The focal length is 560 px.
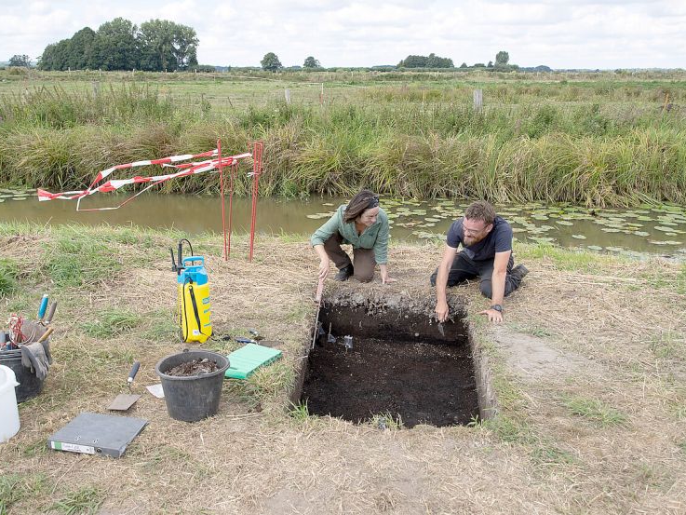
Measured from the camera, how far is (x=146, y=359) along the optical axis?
3542mm

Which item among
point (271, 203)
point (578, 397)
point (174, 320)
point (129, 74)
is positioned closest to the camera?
point (578, 397)

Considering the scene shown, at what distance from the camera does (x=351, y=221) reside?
460 centimetres

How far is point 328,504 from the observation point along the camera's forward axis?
2418 mm

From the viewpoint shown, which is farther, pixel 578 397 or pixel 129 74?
pixel 129 74

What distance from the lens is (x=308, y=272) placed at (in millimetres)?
5205

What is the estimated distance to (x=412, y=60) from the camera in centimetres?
6778

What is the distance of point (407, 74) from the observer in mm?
40633

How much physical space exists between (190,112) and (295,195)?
3.54m

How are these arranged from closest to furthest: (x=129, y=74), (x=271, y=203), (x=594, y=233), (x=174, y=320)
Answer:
(x=174, y=320)
(x=594, y=233)
(x=271, y=203)
(x=129, y=74)

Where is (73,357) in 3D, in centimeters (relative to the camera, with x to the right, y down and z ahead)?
(-175, 65, 351)

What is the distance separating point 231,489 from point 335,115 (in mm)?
9425

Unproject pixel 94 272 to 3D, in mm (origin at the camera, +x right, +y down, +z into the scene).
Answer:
(-2206, 132, 4796)

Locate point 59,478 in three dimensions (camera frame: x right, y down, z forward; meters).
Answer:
(-1.30, 1.01, 2.46)

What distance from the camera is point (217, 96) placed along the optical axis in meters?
22.1

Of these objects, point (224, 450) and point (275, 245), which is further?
point (275, 245)

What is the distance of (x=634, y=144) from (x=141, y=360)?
9.03 m

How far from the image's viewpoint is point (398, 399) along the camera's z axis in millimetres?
3946

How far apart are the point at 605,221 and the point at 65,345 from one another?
7.54 metres

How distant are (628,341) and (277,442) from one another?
8.68 ft

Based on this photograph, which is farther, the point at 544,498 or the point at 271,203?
the point at 271,203

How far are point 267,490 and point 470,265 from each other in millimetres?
2983

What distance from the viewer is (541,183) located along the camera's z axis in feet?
31.4
